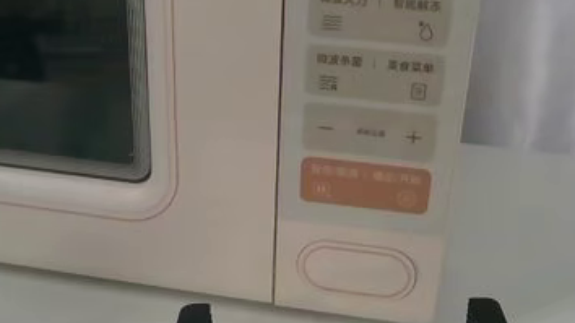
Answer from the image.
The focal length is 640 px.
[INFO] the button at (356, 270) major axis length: 5.7cm.
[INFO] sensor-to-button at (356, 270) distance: 30.3cm.
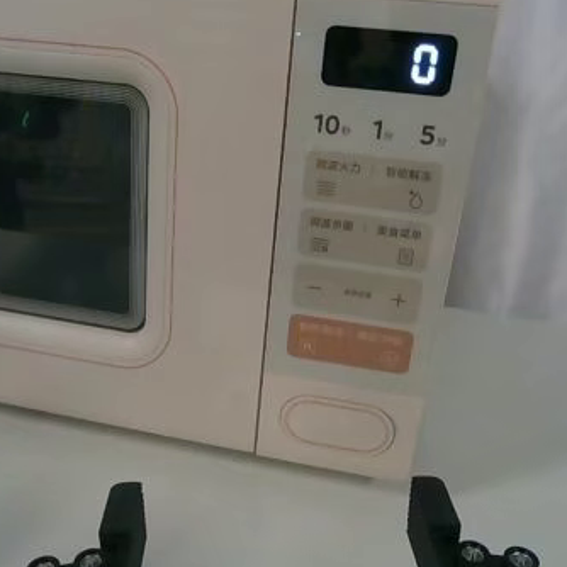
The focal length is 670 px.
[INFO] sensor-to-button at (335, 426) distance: 33.2cm.
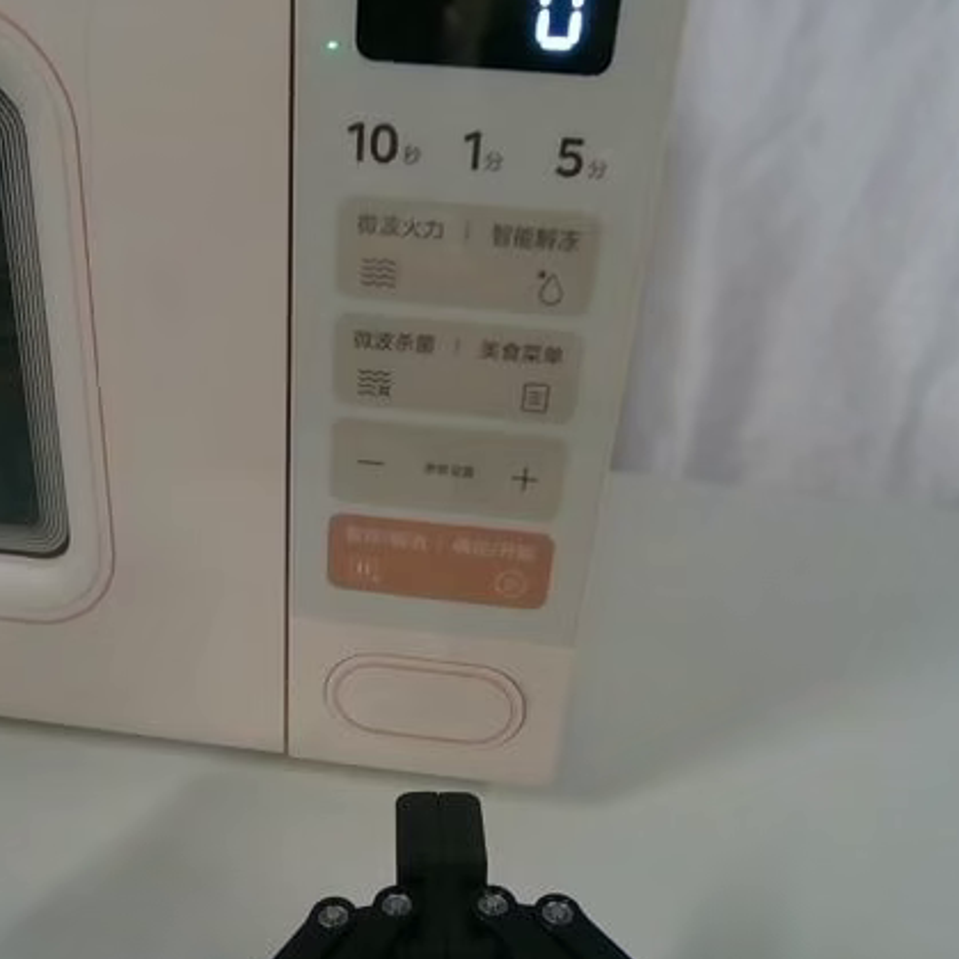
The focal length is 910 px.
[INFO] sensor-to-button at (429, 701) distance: 25.4cm.
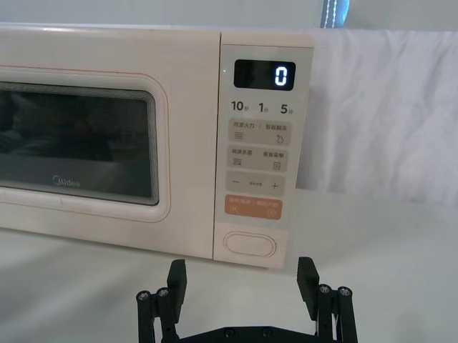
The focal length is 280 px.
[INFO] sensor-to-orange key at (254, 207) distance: 28.6cm.
